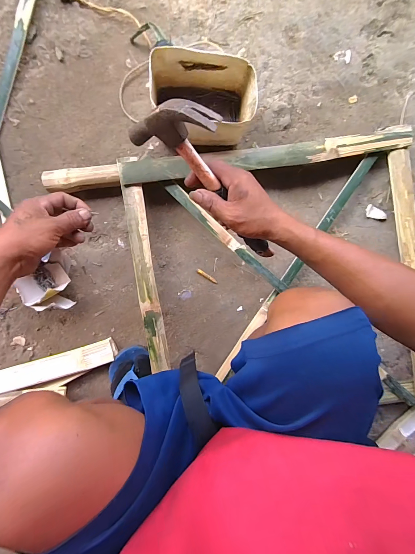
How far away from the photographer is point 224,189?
1.156 ft

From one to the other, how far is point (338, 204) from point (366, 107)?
0.248 m

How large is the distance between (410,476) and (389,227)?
0.576 m

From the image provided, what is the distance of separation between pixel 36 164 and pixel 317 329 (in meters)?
0.650

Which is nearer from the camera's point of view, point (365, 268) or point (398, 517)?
point (398, 517)

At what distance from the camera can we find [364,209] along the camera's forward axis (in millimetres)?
645

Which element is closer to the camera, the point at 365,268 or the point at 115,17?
the point at 365,268

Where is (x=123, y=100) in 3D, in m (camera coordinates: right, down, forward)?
(-0.181, -0.380, 0.597)

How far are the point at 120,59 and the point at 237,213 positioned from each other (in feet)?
1.668

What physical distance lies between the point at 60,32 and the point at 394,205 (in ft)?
2.629

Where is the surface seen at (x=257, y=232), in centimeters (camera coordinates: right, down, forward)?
(6.2, -5.6, 34.6)

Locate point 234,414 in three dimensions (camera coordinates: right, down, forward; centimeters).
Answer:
(3.4, 17.6, 35.6)

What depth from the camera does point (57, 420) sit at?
8.76 inches

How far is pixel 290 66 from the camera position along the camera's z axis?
612mm

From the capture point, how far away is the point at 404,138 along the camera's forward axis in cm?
58.7

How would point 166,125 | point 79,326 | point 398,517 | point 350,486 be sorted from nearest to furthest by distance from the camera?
1. point 398,517
2. point 350,486
3. point 166,125
4. point 79,326

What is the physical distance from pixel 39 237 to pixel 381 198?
0.689m

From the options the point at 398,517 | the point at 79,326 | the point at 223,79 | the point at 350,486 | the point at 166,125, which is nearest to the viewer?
the point at 398,517

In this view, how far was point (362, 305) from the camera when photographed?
0.353 meters

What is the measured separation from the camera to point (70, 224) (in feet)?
1.179

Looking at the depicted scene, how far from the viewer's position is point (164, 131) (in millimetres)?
312

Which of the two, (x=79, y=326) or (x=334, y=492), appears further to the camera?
(x=79, y=326)

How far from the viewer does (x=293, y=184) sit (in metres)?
0.647
